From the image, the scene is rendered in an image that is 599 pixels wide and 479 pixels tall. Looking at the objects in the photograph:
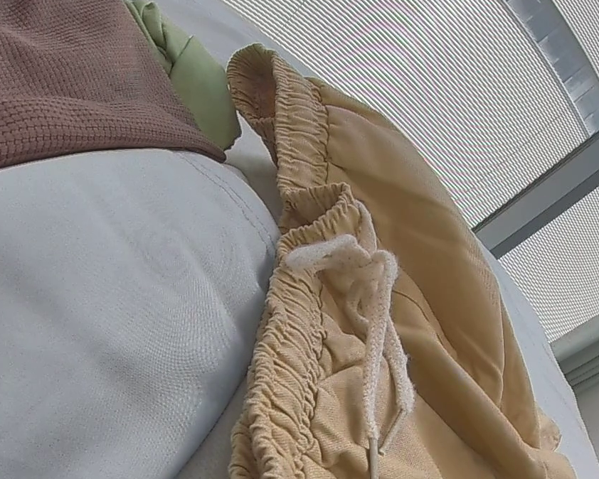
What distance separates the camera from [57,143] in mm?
93

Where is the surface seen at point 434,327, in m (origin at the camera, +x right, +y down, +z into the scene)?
(0.079, 0.048, 0.206)

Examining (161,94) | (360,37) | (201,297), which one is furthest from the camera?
(360,37)

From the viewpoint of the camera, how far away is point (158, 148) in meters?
0.140

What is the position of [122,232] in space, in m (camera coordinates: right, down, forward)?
(-0.047, -0.004, 0.094)

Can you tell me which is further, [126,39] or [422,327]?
[422,327]

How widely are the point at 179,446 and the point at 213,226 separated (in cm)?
7.7

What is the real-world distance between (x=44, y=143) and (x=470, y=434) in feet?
0.801

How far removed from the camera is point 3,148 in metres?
0.077

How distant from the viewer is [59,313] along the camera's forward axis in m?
0.066

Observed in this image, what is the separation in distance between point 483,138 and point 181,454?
142.5 cm

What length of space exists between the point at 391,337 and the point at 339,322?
0.024 m

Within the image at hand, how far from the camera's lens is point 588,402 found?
4.937 ft

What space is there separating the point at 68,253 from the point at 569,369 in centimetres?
208.2

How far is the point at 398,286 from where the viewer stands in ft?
0.657

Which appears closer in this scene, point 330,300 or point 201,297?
point 201,297

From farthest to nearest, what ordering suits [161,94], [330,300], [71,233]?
1. [161,94]
2. [330,300]
3. [71,233]

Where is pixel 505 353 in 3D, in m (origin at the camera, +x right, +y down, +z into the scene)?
(0.143, 0.069, 0.227)

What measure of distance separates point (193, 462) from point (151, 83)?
0.167 metres

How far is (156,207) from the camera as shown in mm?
112

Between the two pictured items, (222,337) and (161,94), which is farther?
(161,94)

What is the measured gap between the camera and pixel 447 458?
16.8cm

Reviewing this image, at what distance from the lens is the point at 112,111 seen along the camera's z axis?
0.408ft
